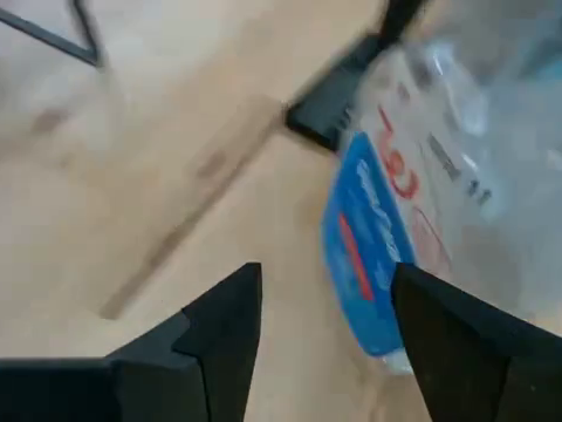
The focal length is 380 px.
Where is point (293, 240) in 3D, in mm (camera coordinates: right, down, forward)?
(8, 19, 238)

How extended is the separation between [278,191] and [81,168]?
133 millimetres

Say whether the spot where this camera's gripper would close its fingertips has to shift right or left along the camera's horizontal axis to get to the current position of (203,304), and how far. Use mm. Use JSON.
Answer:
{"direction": "left", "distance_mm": 30}

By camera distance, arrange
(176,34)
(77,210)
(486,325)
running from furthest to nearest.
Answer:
1. (176,34)
2. (77,210)
3. (486,325)

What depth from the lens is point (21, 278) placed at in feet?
0.70

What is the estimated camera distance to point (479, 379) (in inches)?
2.52

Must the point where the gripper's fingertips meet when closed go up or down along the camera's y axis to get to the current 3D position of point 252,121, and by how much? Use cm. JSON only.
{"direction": "up", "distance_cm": 8.9}

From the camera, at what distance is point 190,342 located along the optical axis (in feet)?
0.20

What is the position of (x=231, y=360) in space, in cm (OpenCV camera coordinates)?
(-0.9, 2.8, 7.2)

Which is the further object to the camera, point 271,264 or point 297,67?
point 297,67

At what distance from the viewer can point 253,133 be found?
11.28 inches

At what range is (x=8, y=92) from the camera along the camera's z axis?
29.3 centimetres

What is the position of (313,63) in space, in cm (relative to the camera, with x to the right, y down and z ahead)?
(2.9, -13.1, 33.9)

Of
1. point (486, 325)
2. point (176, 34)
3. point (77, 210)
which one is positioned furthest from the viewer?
point (176, 34)

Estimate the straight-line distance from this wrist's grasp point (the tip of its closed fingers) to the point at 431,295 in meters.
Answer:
0.03

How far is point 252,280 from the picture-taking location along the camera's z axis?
0.09m

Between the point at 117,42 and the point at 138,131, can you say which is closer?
the point at 138,131

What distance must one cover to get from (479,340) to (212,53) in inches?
13.02

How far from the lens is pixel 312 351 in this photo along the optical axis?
202 millimetres

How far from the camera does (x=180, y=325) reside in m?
0.07

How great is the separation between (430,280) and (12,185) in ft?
0.86

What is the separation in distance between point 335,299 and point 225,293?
147 millimetres

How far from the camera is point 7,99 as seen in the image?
0.947 ft

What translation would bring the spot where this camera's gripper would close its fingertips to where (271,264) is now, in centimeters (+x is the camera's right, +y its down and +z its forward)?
(-2.0, 1.2, 11.9)

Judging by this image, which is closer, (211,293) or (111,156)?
(211,293)

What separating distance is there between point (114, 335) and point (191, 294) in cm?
4.4

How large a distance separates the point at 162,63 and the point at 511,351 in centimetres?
33.2
